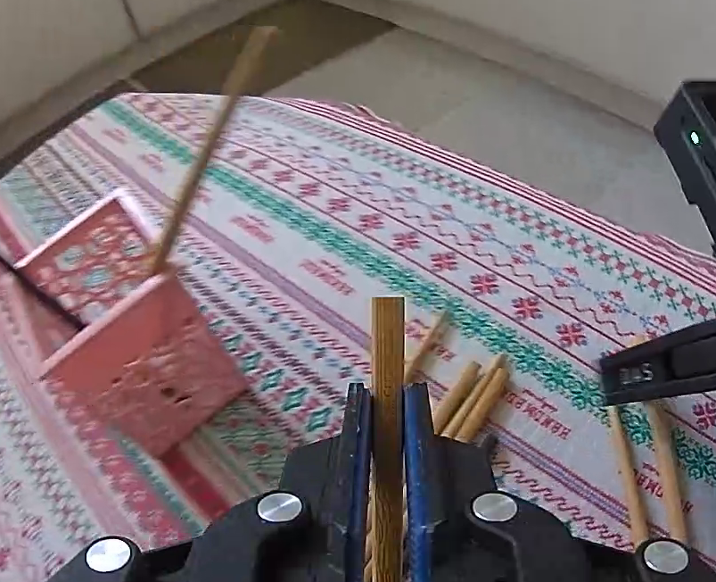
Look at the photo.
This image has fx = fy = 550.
Input: From the camera's point of view, which is nearer: the pink basket at 143,344 or the tablecloth at 321,237?
Output: the pink basket
Input: Compute the depth difference, the spot at pixel 91,198 minus the spot at pixel 113,470.
Output: 15 centimetres
Input: Say which is nearer to the lens: the spot at pixel 476,89 or the spot at pixel 337,264.
Output: the spot at pixel 337,264
Input: From the camera, how far is the spot at pixel 538,526?
Output: 7 centimetres
Input: Which sits further from the lens, the spot at pixel 172,535 or the spot at pixel 653,111?
Output: the spot at pixel 653,111
